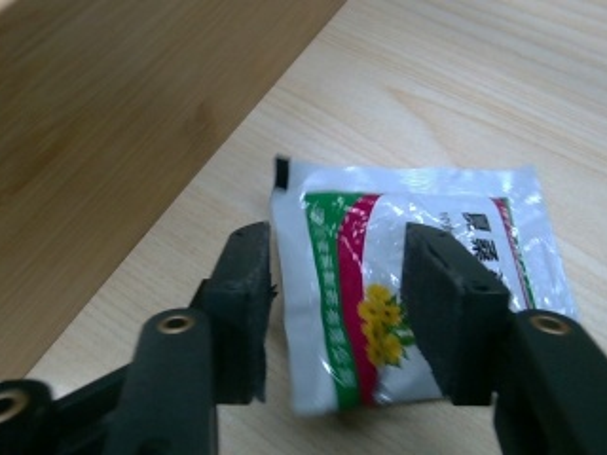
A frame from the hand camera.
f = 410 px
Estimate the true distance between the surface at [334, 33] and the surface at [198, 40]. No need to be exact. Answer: Around 76 millimetres
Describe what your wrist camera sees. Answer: A shiny packet with green and red stripes and a picture of yellow flowers lies on a pale wood-grain surface. Two black gripper fingers reach in from the bottom of the view, over the packet. A darker brown wood-grain surface fills the upper left corner.
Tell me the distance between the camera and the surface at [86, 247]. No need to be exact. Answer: Around 104 millimetres
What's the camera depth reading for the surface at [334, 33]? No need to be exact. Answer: Around 161 millimetres
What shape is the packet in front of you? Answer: Roughly square and flat
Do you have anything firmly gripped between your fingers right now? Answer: No, the fingers are open
